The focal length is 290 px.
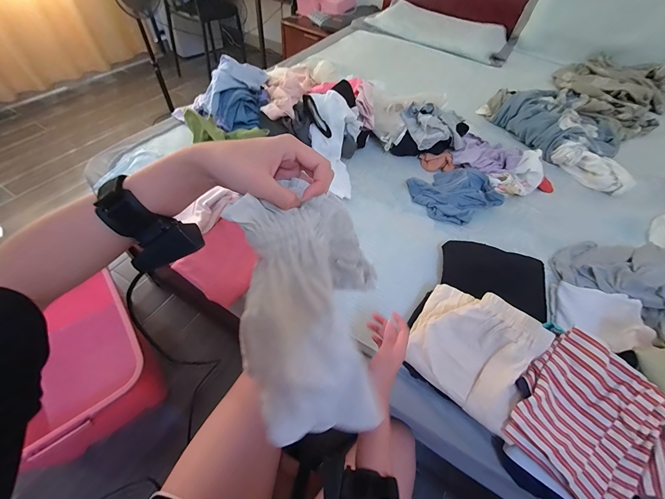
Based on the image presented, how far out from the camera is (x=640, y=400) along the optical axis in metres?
0.438

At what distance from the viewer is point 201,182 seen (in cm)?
27.8

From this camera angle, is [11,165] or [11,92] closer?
[11,165]

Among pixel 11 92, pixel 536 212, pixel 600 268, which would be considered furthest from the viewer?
pixel 11 92

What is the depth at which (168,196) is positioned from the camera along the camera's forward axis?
10.86 inches

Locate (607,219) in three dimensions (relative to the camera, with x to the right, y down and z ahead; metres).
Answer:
(0.794, -0.085, 0.829)

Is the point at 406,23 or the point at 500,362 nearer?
the point at 500,362

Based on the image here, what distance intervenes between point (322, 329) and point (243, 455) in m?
0.374

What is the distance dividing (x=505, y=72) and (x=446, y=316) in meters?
1.456

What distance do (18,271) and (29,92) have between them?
253.7 cm

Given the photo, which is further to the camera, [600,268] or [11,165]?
[11,165]

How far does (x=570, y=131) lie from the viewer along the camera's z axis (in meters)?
0.941

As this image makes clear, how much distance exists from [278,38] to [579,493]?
2.561 m

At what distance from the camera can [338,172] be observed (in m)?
0.837

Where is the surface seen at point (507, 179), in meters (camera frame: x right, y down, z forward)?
(0.501, -0.200, 0.821)

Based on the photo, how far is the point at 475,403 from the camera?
1.524 ft

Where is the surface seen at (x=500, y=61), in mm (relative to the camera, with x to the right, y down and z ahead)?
(850, -955, 1455)

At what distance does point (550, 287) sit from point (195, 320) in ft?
3.813

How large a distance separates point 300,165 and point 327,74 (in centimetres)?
94.1

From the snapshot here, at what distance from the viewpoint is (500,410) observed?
0.449 meters

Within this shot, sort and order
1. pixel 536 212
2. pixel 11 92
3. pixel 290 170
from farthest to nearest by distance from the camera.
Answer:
pixel 11 92, pixel 536 212, pixel 290 170

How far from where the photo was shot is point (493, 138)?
108.3cm

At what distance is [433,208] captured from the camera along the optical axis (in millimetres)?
795
